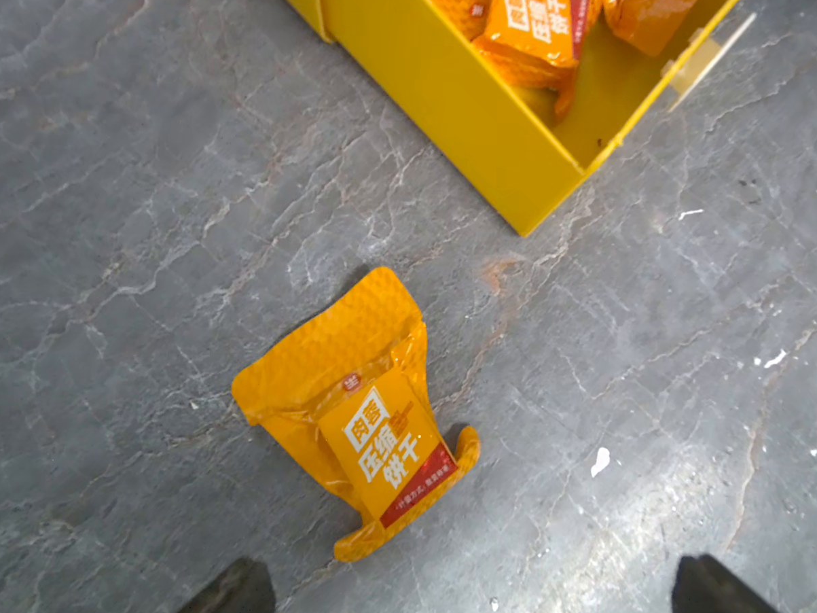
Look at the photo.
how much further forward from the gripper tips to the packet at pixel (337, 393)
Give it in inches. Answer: 2.7 inches.
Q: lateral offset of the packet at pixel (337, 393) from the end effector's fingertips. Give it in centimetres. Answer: Left by 4.7 centimetres.
